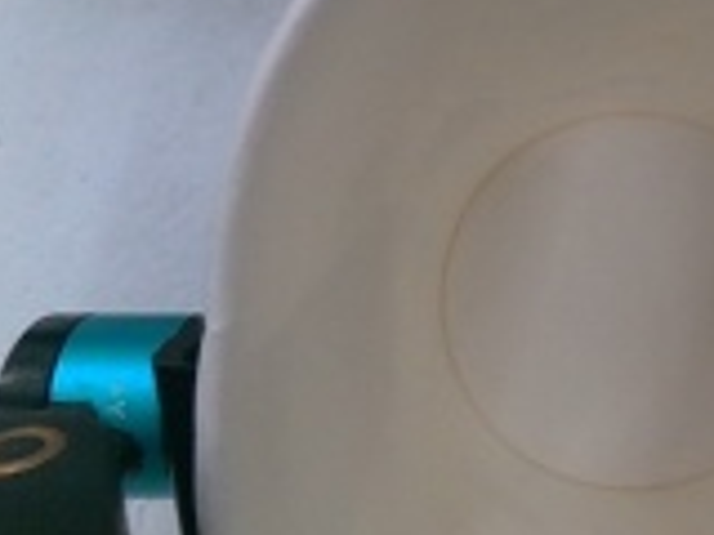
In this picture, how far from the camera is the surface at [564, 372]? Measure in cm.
The depth is 12.1 cm.

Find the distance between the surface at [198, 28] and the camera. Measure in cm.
Maybe 18.6 cm.

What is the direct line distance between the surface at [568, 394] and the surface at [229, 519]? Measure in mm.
Straight line: 58 mm.

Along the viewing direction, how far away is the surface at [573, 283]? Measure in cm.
It's 12.0 cm away.

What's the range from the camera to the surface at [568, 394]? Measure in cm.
Somewhere near 12.1 cm.

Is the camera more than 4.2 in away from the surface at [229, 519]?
no

